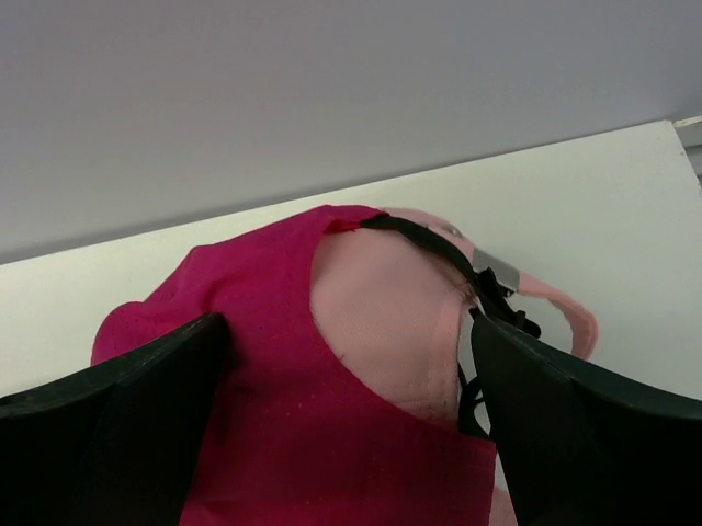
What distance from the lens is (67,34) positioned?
0.227 metres

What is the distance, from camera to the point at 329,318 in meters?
0.129

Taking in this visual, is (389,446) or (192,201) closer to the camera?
(389,446)

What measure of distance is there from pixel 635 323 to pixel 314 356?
12.58 inches

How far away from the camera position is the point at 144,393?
9.2 cm

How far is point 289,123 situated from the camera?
322mm

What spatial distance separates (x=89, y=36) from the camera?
0.756 ft

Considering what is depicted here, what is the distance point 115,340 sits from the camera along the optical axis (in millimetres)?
143

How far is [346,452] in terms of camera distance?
0.384ft

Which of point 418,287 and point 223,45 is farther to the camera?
point 223,45

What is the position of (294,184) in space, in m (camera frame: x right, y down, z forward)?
(-0.051, -0.072, 0.405)

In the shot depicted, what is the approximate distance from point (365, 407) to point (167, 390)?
0.051 metres

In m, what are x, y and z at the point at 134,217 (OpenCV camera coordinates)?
(-0.212, -0.044, 0.425)

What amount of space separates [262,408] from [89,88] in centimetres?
24.5

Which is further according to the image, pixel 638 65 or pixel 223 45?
pixel 638 65

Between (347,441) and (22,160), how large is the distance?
34.0cm

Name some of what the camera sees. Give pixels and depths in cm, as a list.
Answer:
- light pink baseball cap [384, 319]: 13.0 cm

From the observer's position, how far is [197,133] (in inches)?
12.51
